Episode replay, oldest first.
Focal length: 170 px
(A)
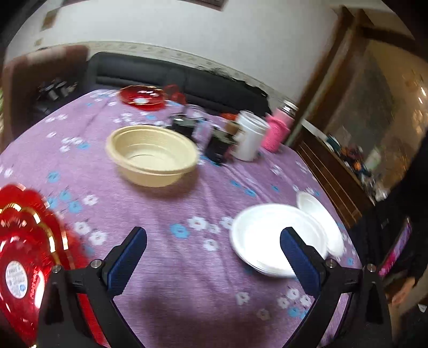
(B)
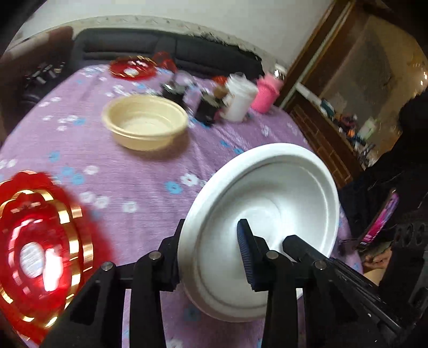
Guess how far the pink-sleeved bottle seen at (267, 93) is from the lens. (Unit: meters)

0.472

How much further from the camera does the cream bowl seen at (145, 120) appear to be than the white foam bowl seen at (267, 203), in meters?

0.150

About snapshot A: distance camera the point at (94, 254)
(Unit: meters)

0.132

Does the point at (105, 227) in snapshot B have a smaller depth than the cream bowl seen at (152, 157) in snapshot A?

yep

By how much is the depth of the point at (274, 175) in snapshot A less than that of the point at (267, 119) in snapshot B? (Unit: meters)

0.102

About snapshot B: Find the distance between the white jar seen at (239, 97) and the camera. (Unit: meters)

0.358

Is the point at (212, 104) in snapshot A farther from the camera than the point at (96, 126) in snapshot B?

yep

